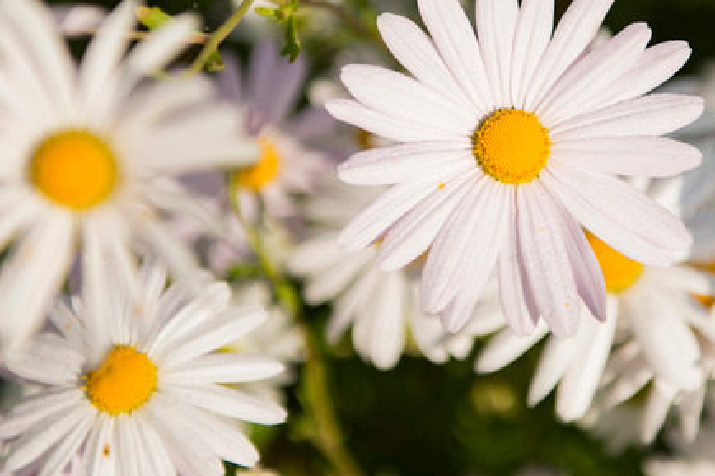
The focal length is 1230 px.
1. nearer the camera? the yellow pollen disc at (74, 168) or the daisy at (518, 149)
the yellow pollen disc
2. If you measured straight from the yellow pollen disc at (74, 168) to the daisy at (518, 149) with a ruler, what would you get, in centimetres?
6 centimetres
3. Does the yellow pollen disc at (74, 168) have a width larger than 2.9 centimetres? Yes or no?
no
